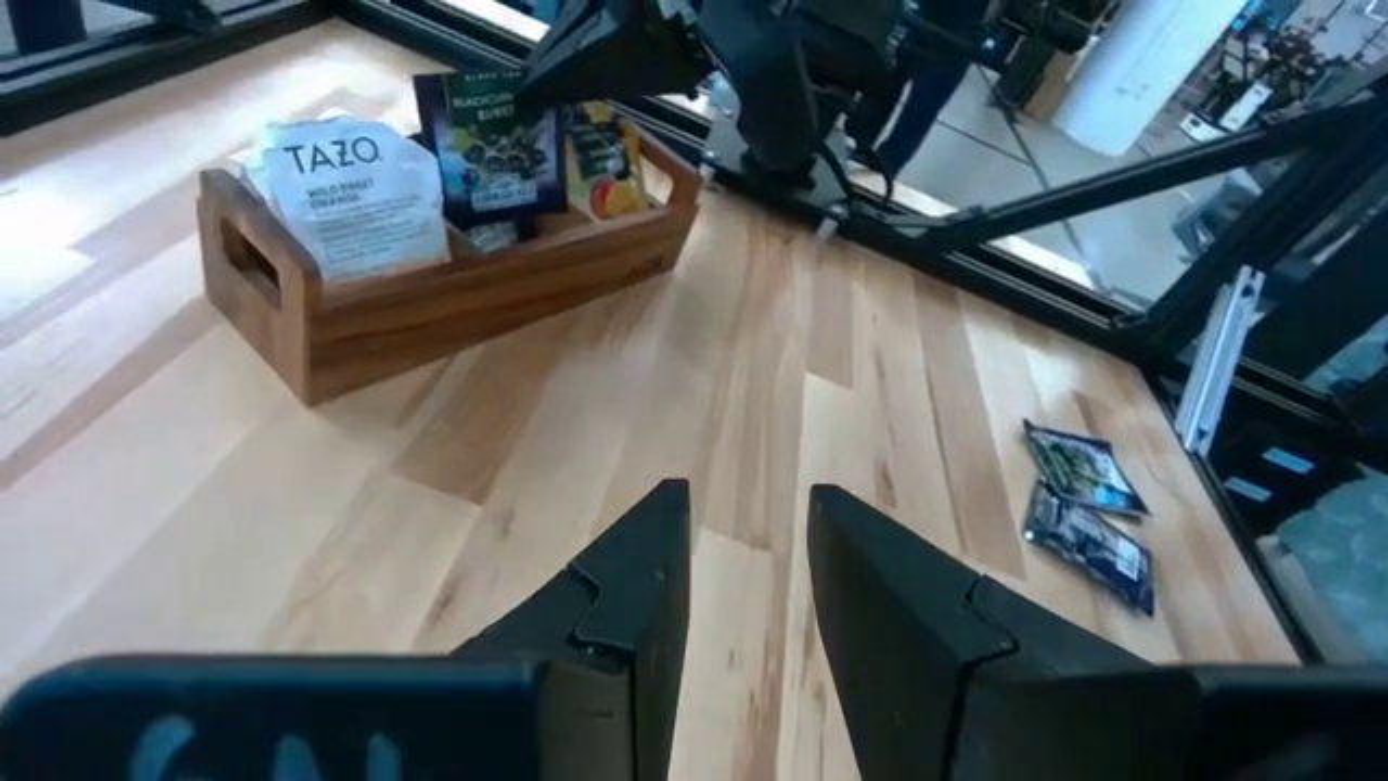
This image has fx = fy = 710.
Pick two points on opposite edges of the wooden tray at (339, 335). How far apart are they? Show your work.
True span ≈ 24.7 cm
Edge pixels: (208, 291), (677, 256)
Span in the image = √((677 − 208)² + (291 − 256)²) = 470 px
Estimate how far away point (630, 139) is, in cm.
41.5
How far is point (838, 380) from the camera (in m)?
0.432
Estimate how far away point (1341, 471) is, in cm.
65.7
